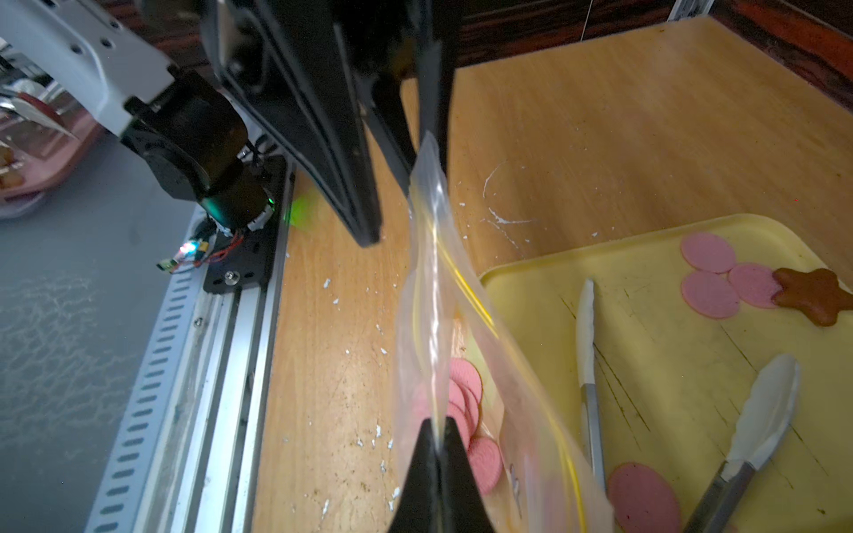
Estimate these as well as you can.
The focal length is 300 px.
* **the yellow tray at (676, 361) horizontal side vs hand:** Right
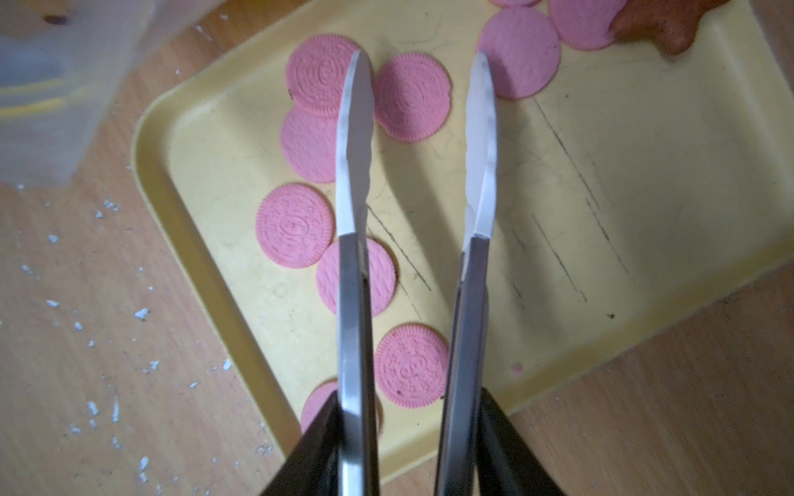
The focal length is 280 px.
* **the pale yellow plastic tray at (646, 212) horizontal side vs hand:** Right
